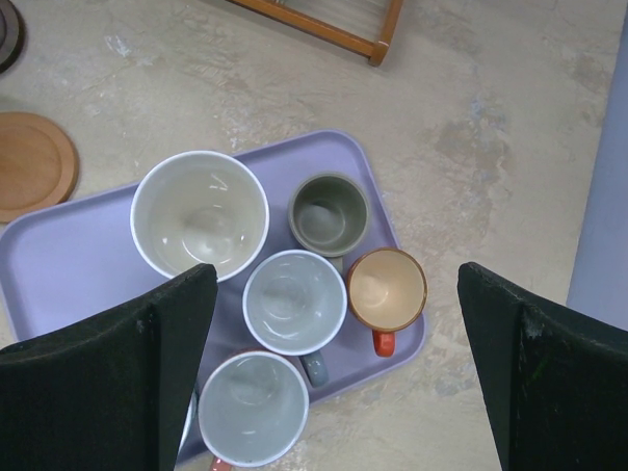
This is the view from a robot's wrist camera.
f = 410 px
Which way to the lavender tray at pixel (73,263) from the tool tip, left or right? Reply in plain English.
Compared with the jaws, the lavender tray at pixel (73,263) is off to the left.

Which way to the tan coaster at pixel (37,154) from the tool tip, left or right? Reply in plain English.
Compared with the jaws, the tan coaster at pixel (37,154) is off to the left.

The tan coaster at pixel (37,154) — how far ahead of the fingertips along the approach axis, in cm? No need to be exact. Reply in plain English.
Along where the gripper points, the separation between its tips and the tan coaster at pixel (37,154) is 17 centimeters.

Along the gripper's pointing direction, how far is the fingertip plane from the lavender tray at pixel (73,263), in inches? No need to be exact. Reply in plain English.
Along the gripper's pointing direction, the lavender tray at pixel (73,263) lies ahead of the fingertips by 4 inches.

